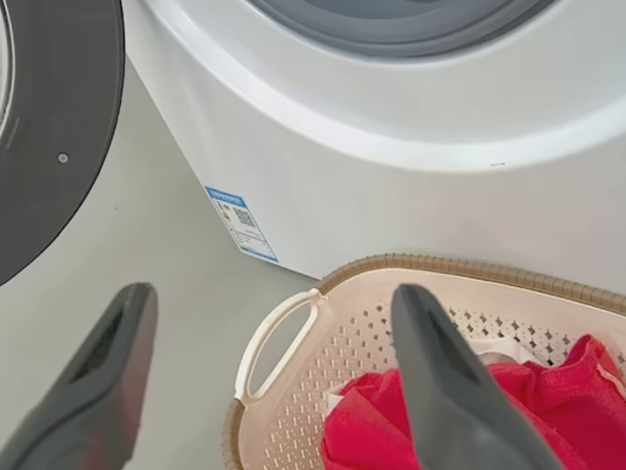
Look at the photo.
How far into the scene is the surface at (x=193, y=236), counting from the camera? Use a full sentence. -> The camera is separated from the surface at (x=193, y=236) by 864 millimeters.
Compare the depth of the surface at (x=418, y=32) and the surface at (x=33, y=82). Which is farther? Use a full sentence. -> In this photo, of the surface at (x=418, y=32) and the surface at (x=33, y=82), the more distant one is the surface at (x=33, y=82).
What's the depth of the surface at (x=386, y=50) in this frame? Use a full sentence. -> The image puts the surface at (x=386, y=50) at a depth of 405 millimeters.
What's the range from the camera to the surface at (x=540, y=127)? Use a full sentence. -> In camera coordinates, the surface at (x=540, y=127) has a depth of 374 millimeters.
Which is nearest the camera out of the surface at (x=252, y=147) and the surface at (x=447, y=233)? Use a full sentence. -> Of the surface at (x=252, y=147) and the surface at (x=447, y=233), the camera is closer to the surface at (x=447, y=233).
